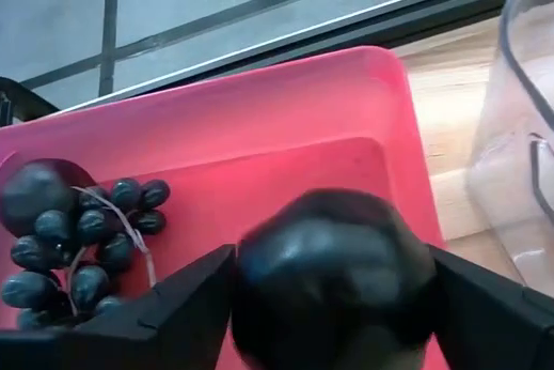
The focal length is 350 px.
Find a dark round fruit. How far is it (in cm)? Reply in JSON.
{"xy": [125, 193], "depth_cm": 19.9}
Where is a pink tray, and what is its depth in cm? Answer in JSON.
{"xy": [253, 137], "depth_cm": 22.6}
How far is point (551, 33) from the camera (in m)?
0.212
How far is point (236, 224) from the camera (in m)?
0.219
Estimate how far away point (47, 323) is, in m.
0.168
